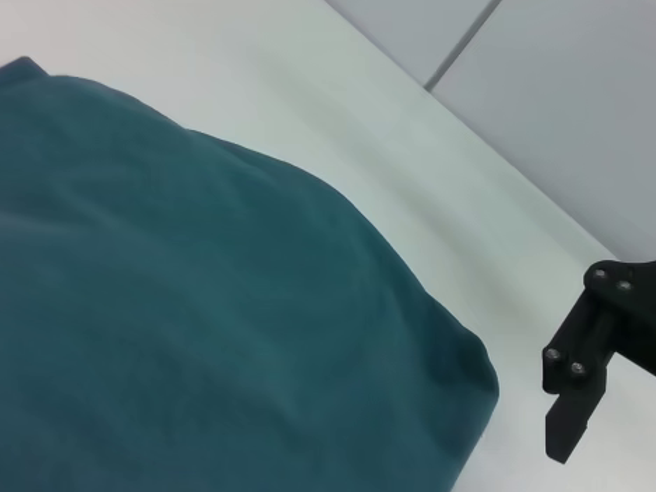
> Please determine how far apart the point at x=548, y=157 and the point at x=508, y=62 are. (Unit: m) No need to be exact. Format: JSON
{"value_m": 0.10}
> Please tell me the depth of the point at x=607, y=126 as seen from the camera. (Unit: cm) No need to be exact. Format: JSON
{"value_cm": 76}
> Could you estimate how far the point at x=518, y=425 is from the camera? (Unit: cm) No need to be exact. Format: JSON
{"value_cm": 46}
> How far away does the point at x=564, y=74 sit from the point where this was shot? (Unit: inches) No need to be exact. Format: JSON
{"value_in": 30}
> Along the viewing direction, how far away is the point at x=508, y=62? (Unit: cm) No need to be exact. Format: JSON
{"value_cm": 78}
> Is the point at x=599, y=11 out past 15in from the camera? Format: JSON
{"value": true}
